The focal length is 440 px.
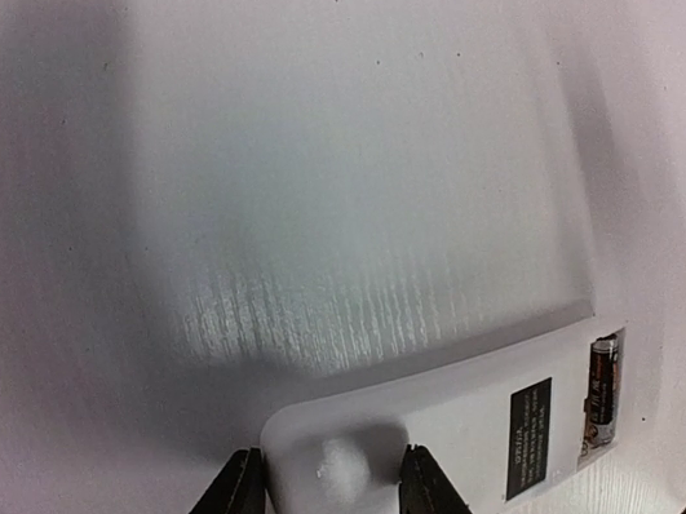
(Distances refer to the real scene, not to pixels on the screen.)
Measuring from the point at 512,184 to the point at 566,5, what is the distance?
87 mm

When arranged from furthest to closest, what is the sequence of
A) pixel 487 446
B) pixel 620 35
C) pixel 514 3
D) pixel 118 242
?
1. pixel 620 35
2. pixel 514 3
3. pixel 487 446
4. pixel 118 242

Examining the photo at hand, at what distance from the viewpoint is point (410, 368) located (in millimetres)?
117

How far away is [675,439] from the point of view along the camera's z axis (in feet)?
0.675

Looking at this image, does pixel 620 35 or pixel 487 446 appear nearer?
pixel 487 446

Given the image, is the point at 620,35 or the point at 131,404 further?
the point at 620,35

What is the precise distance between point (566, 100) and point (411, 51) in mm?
69

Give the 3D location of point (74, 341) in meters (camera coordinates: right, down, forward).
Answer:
(-0.058, 0.019, 0.083)

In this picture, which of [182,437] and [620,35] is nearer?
[182,437]

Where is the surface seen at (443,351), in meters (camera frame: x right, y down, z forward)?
(0.029, 0.027, 0.121)

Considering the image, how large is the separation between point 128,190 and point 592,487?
21.9 cm

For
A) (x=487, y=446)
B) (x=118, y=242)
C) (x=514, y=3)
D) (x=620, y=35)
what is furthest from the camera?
(x=620, y=35)

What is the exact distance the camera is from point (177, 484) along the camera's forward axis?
9.3cm

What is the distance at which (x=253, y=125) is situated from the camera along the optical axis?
9.7 cm

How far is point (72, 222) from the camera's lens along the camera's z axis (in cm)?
8.2

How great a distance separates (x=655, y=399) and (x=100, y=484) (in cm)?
24.5

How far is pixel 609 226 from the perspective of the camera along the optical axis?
153 millimetres

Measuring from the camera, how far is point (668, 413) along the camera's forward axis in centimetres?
19.5

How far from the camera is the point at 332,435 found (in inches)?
3.54

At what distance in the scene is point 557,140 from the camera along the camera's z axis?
0.138 m

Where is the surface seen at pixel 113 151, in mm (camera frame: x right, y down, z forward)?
(-50, -23, 84)

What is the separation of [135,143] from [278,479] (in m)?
0.080

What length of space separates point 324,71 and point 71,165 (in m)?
0.064
